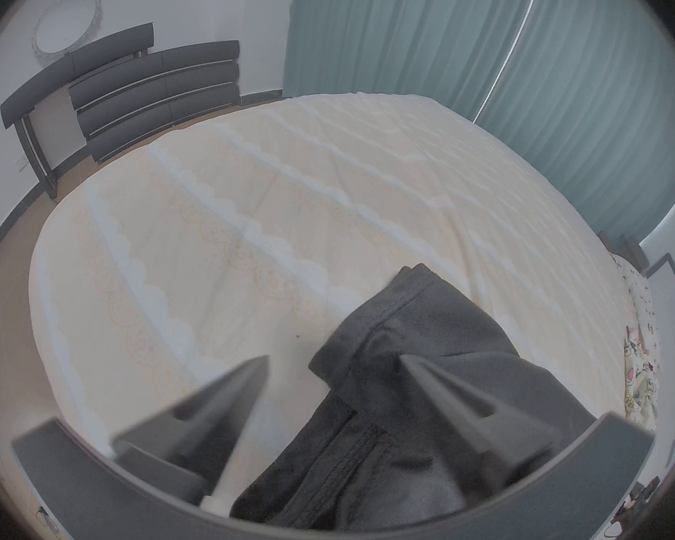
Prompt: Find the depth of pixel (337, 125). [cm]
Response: 25.0 cm

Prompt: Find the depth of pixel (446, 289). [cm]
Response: 11.9 cm

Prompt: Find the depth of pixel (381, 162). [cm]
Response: 21.7 cm

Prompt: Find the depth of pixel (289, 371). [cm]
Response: 8.8 cm

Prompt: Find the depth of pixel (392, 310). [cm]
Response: 10.9 cm

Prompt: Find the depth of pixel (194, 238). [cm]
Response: 11.2 cm

